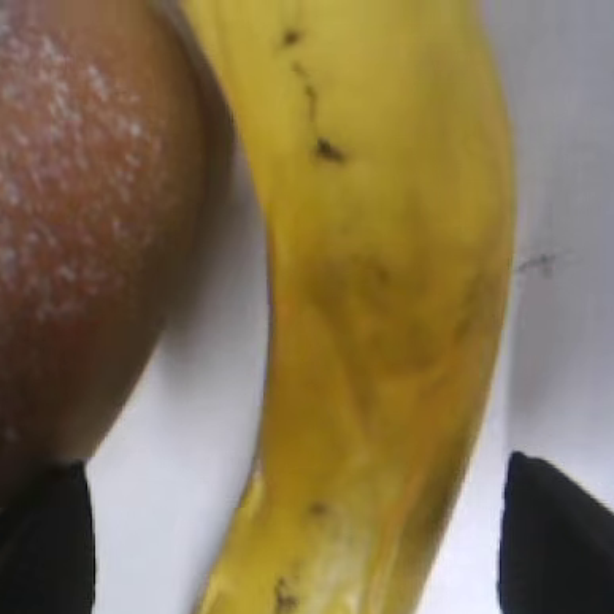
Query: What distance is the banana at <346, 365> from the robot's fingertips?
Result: 2.8 cm.
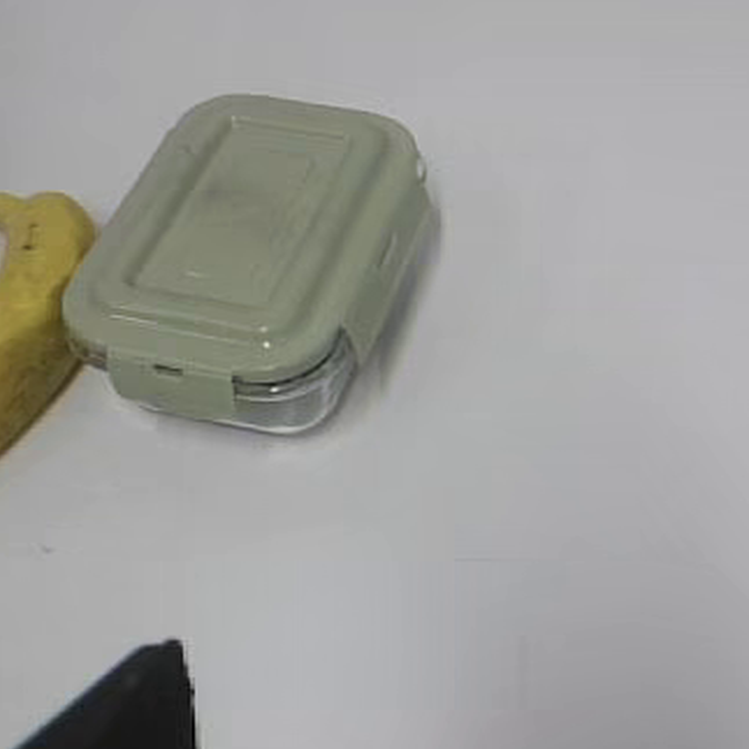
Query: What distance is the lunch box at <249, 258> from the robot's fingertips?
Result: 31.3 cm.
